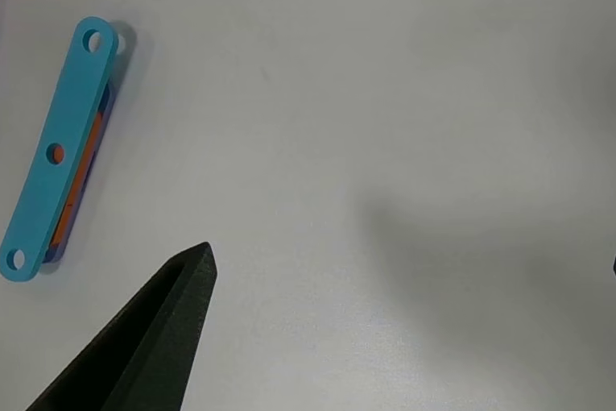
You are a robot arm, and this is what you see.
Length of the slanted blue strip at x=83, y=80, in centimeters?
roughly 11.7 cm
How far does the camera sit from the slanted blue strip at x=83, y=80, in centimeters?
roughly 21.9 cm
